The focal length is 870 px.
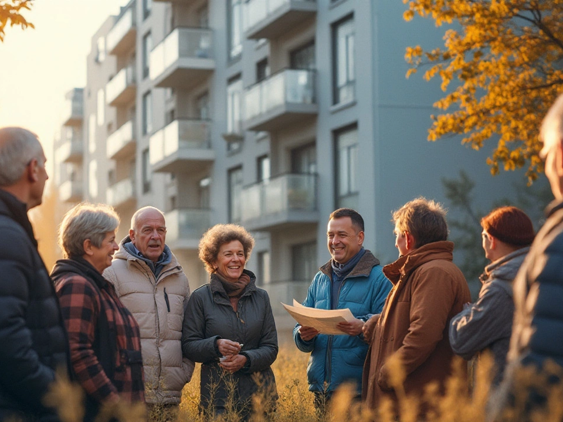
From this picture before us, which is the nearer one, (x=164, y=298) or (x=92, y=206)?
(x=92, y=206)

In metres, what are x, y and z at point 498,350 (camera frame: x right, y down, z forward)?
(1.05, 0.67, 4.23)

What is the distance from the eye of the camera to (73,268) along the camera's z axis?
426 cm

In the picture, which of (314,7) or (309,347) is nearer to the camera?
(309,347)

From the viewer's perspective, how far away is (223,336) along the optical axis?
597 cm

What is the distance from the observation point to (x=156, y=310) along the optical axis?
19.1ft

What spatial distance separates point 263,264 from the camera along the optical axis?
27.7 meters

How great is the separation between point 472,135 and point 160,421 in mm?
11047

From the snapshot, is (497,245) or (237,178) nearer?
(497,245)

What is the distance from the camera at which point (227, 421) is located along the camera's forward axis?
17.0 feet

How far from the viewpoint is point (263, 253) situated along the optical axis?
90.6 feet

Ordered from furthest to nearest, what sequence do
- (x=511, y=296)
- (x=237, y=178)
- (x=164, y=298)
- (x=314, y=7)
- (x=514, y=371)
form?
(x=237, y=178) → (x=314, y=7) → (x=164, y=298) → (x=511, y=296) → (x=514, y=371)

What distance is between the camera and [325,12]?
23644mm

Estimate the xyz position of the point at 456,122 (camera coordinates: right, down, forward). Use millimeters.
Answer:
(2984, -1505, 14934)

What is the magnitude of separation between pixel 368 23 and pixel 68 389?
19927 millimetres

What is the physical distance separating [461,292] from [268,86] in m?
20.2

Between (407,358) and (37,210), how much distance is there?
57.0 meters

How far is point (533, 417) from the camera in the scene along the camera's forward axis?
2.56 m

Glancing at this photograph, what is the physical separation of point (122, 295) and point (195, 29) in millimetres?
26556

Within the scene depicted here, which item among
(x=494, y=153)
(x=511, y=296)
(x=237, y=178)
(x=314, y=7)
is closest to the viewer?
(x=511, y=296)

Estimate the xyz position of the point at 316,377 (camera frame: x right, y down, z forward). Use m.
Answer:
(0.25, 1.19, 6.27)

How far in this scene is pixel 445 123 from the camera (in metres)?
14.9

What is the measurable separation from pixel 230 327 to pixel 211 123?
83.3 ft
